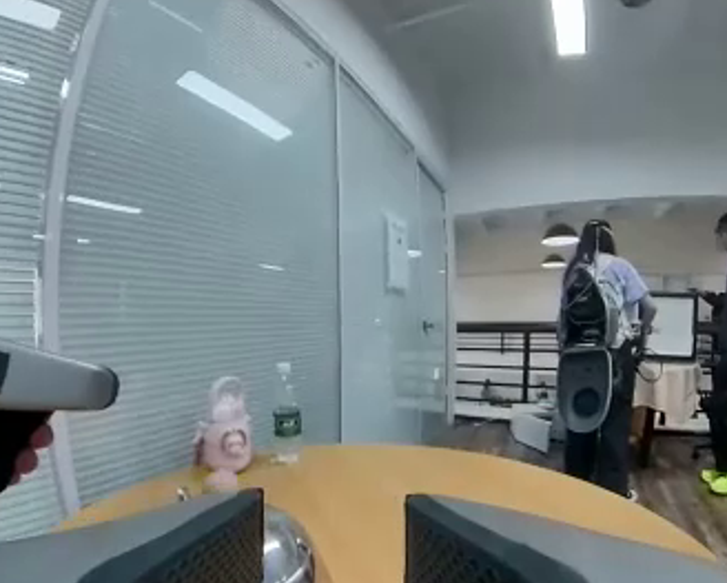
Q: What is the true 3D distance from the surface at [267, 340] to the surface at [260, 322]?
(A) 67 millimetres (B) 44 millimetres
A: (A)
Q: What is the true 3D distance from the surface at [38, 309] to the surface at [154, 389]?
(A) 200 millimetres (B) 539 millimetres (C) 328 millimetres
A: (C)
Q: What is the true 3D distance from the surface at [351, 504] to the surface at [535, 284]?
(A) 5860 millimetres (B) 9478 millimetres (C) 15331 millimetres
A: (A)
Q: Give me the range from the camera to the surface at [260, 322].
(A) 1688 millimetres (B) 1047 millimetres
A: (B)
